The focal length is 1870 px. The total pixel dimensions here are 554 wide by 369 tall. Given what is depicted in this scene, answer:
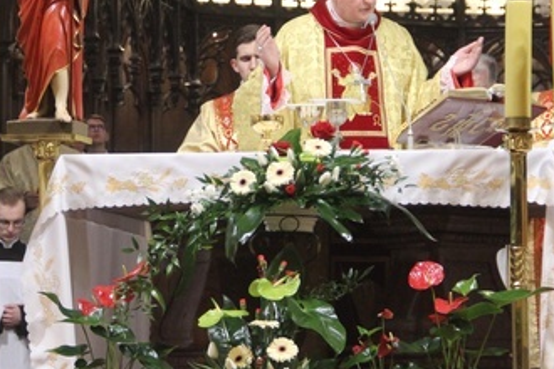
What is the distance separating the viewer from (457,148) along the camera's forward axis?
5731 mm

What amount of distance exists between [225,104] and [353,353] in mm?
2022

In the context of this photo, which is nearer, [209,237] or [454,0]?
[209,237]

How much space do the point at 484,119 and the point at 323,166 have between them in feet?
2.70

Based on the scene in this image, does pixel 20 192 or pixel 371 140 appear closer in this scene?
pixel 371 140

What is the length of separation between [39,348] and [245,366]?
95 cm

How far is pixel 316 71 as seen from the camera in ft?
22.9

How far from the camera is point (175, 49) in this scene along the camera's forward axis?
13.6 meters

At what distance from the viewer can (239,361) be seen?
198 inches

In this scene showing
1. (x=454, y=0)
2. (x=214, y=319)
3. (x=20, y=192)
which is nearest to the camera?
(x=214, y=319)

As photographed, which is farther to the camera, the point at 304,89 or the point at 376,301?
the point at 304,89

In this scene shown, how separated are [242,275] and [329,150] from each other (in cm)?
56

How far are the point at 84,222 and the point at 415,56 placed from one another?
5.43 ft

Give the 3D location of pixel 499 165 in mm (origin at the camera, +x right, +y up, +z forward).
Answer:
(655, 57, 5549)

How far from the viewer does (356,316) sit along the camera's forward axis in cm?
576

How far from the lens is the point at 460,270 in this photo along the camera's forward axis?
5861mm

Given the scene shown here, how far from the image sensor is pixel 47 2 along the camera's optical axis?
6.50m

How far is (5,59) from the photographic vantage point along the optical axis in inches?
437

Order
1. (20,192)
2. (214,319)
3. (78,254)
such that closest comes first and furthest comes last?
(214,319), (78,254), (20,192)

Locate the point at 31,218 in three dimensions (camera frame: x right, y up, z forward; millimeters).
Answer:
(-1236, -174, 9380)

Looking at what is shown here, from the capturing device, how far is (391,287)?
581cm

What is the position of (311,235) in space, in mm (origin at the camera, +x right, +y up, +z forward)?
(101, -151, 5540)

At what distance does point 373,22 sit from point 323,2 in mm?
224
